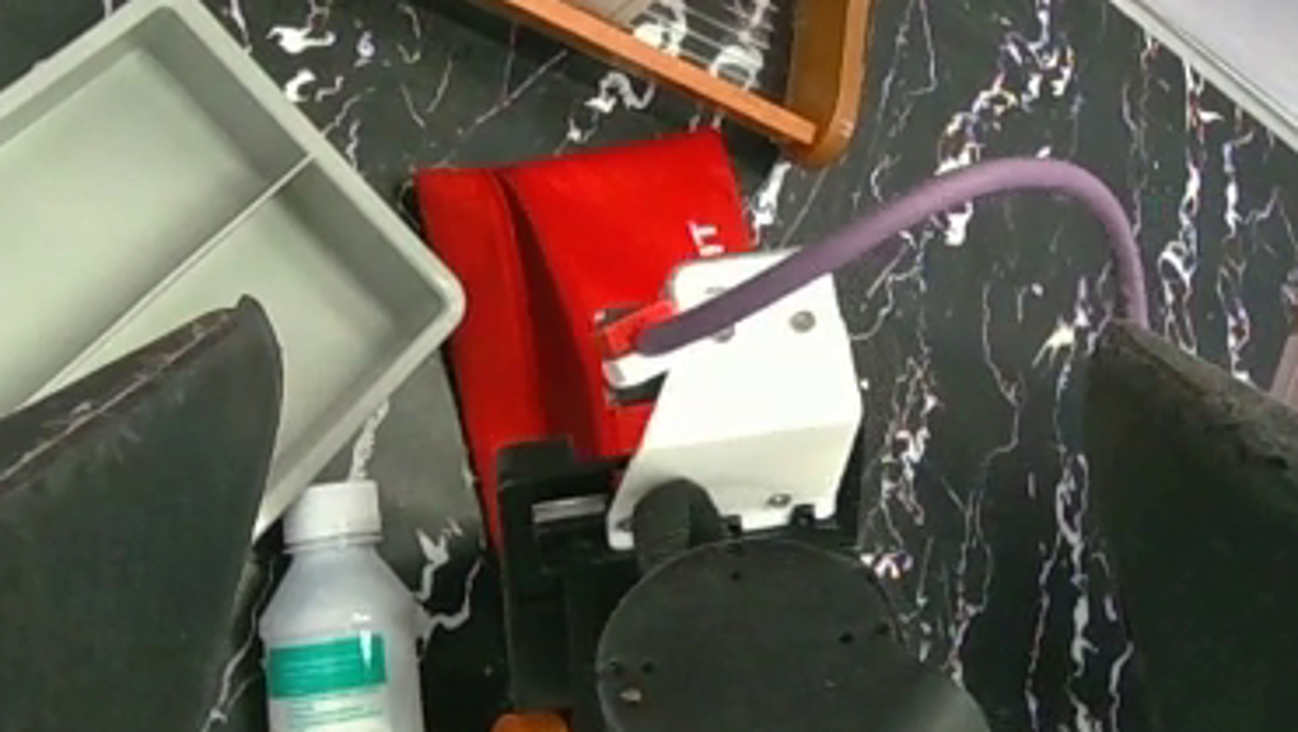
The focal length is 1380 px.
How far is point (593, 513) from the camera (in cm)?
34.9
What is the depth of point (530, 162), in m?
0.505
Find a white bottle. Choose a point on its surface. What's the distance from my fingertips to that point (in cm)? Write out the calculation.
Where the fingertips would meet: at (671, 352), depth ≈ 14.9 cm
White bottle: at (337, 621), depth ≈ 39.3 cm
Forward = object depth - fingertip depth = 39.3 - 14.9 = 24.4 cm
Right of the fingertips ≈ -9.9 cm
Down from the fingertips ≈ 10.8 cm
Distance = √(forward² + right² + down²) = √(24.4² + (-9.9)² + 10.8²) = 28.5 cm
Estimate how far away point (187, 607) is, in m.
0.126
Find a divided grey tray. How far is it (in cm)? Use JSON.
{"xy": [141, 187], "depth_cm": 43.8}
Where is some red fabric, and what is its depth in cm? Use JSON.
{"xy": [561, 239], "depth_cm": 48.6}
